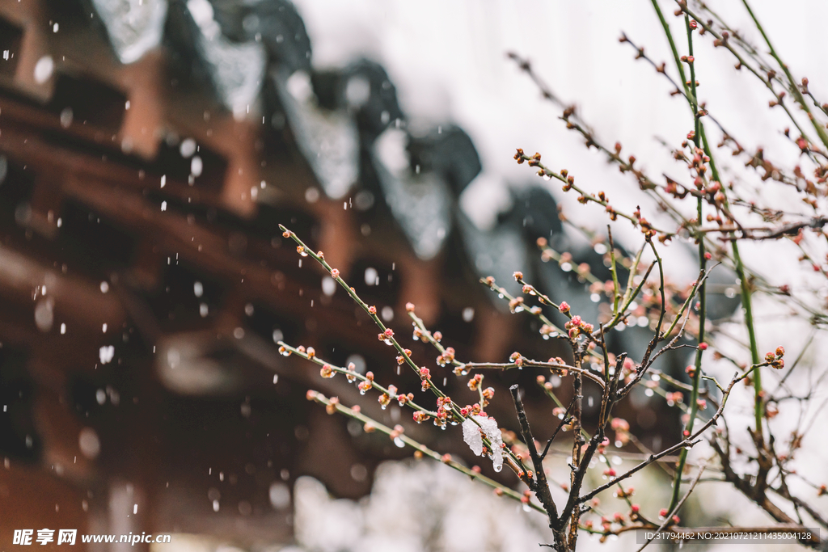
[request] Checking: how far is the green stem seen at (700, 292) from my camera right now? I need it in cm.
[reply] 48.1
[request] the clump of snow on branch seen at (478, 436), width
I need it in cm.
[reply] 2.4
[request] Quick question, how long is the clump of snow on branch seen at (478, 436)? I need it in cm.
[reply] 4.1
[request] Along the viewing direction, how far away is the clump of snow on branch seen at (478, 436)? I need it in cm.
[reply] 39.6
